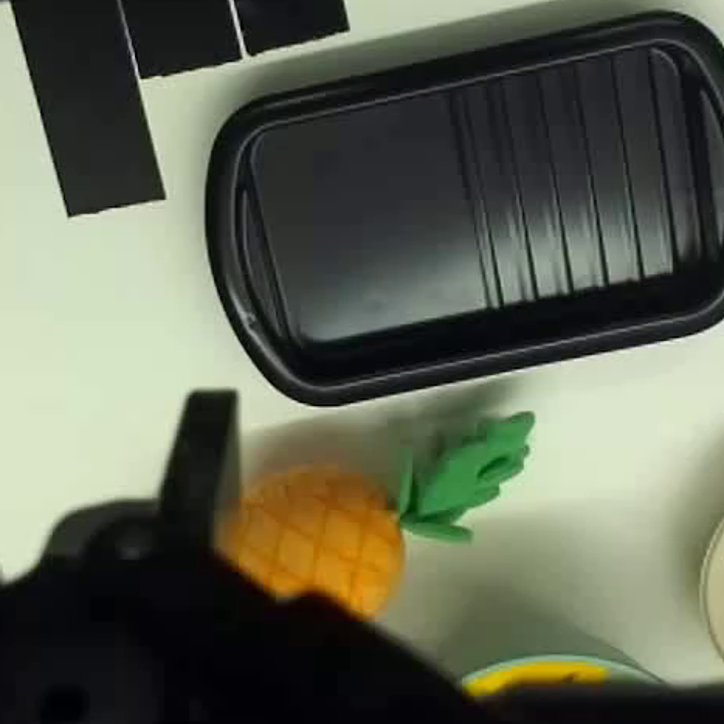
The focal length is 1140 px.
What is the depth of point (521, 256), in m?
0.557
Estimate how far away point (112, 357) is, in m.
0.583
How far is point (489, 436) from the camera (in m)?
0.555
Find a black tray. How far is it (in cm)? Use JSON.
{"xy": [481, 206], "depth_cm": 55.0}
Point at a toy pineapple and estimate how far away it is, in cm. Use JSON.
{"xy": [309, 537], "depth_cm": 53.5}
